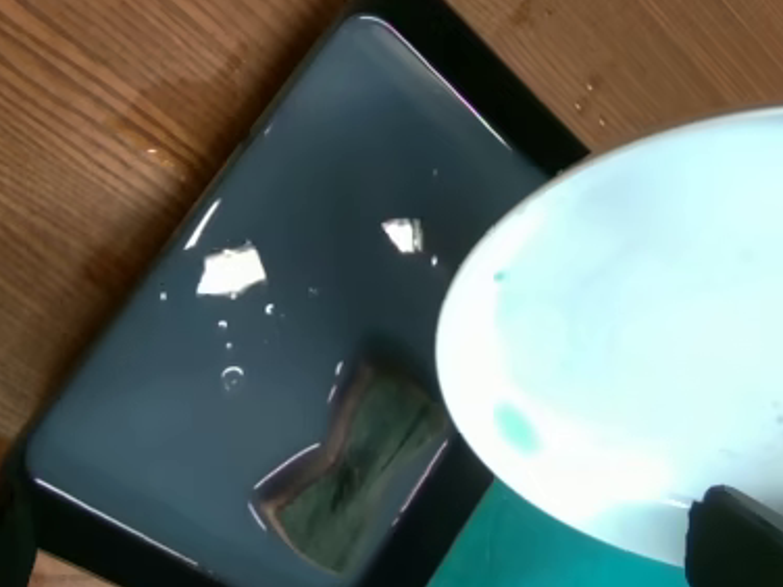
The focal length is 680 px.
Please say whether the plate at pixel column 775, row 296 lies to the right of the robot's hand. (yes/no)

Yes.

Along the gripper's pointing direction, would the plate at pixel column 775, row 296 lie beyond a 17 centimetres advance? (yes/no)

No.

